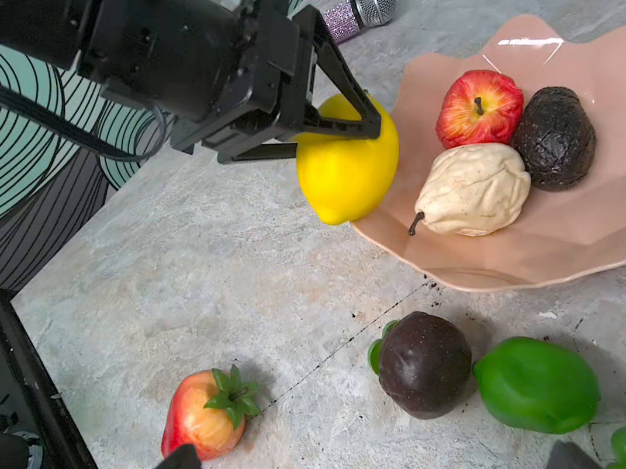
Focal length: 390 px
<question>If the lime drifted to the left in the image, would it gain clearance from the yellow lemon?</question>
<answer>No.</answer>
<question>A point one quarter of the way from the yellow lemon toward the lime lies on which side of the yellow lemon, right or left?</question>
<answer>Right.</answer>
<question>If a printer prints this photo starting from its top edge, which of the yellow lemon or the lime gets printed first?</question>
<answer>The yellow lemon.</answer>
